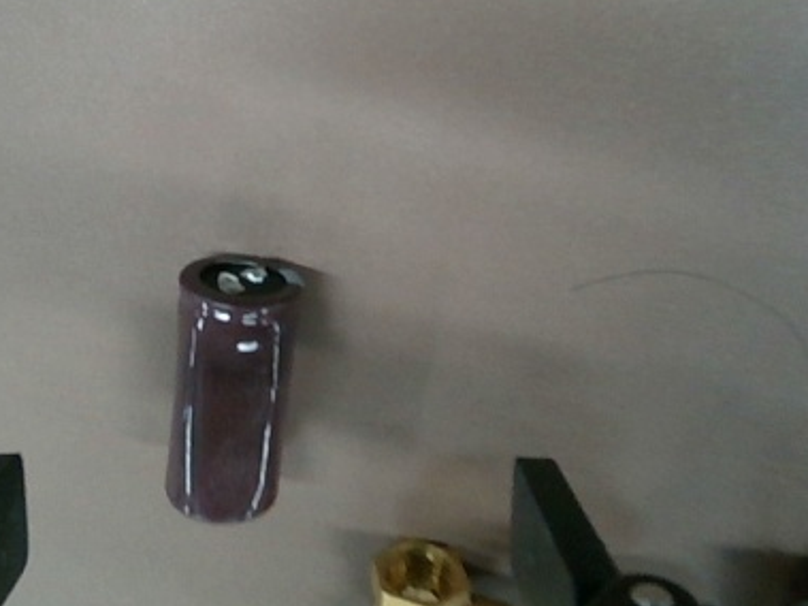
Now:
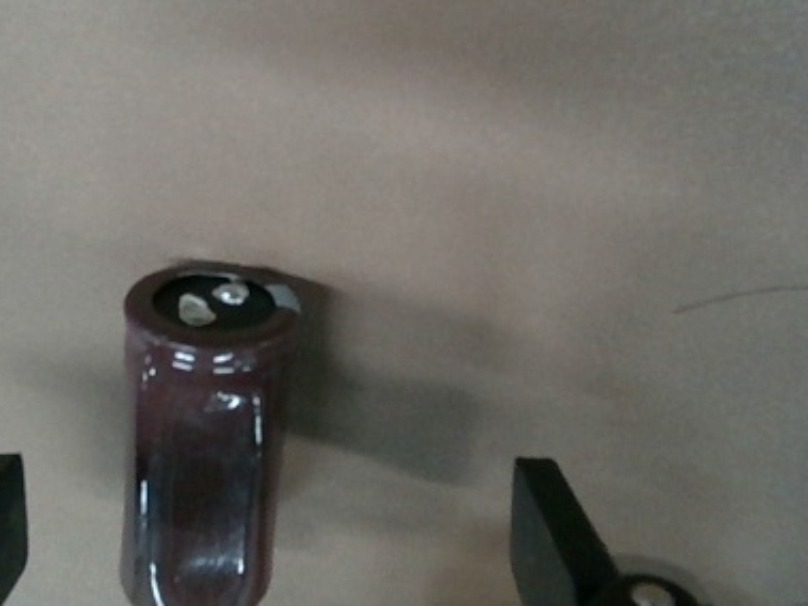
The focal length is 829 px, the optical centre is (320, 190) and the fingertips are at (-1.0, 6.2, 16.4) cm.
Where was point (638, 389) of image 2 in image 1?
[547, 348]
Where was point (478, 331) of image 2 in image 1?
[432, 303]
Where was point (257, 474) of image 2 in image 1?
[271, 406]
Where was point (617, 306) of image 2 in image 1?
[531, 285]
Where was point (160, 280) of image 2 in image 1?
[204, 264]
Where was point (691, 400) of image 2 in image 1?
[585, 356]
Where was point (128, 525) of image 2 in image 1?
[174, 442]
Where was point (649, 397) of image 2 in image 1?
[555, 354]
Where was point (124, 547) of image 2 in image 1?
[170, 458]
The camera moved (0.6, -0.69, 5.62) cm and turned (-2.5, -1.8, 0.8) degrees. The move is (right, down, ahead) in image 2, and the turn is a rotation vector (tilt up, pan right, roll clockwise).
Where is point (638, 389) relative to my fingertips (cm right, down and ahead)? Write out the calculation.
In image 1: (547, 348)
Lens distortion: small
Without the rotation = (547, 348) rotated by (2.5, 1.8, -0.8) degrees = (575, 309)
Disparity in y = 309 - 389 = -80 px
Pixels from centre = 309 - 190 = 119 px
Depth = (focal length × move down - pixels from centre × move ahead) / disparity = (829 × (-0.69) - 119 × 5.62) / (-80) = (-572.01 - 668.78) / (-80) = -1240.79 / (-80) = 15.5 cm
Right of the camera = (x - centre x) × depth / focal length = (638 - 320) × 15.5 / 829 = 5.9 cm
Down from the camera = (y - centre y) × depth / focal length = (389 - 190) × 15.5 / 829 = 3.7 cm
Offset = (right, down, depth) - fingertips = (5.9, 3.7, 15.5) - (-1.0, 6.2, 16.4) = (6.9, -2.5, -0.9) cm
Between the fingers? no
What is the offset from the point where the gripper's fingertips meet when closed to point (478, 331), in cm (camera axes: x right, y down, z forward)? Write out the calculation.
In image 1: (432, 303)
Lens distortion: small
Without the rotation = (432, 303) rotated by (2.5, 1.8, -0.8) degrees = (459, 265)
Disparity in y = 265 - 331 = -66 px
Pixels from centre = 265 - 190 = 75 px
Depth = (focal length × move down - pixels from centre × move ahead) / disparity = (829 × (-0.69) - 75 × 5.62) / (-66) = (-572.01 - 421.5) / (-66) = -993.51 / (-66) = 15.1 cm
Right of the camera = (x - centre x) × depth / focal length = (478 - 320) × 15.1 / 829 = 2.9 cm
Down from the camera = (y - centre y) × depth / focal length = (331 - 190) × 15.1 / 829 = 2.6 cm
Offset = (right, down, depth) - fingertips = (2.9, 2.6, 15.1) - (-1.0, 6.2, 16.4) = (3.9, -3.6, -1.3) cm
Between the fingers? no
